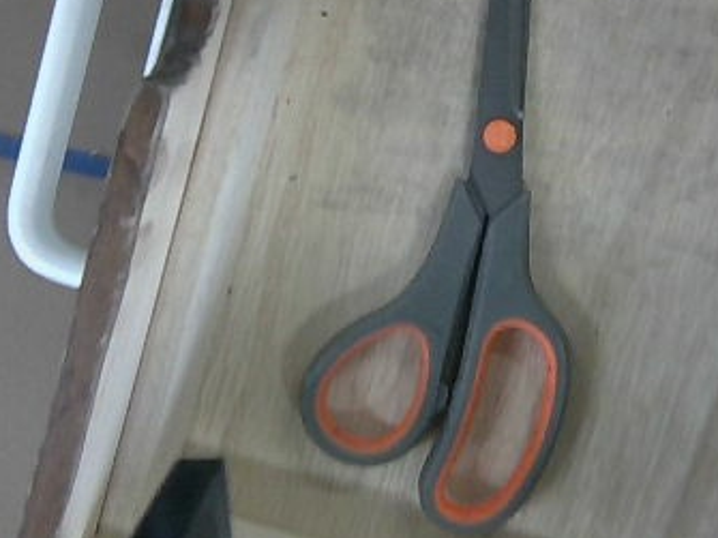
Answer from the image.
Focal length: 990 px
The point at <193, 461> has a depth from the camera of 15.0 centimetres.
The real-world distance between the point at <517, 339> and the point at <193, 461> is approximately 15.1 centimetres.
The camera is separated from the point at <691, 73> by 27.3 centimetres.
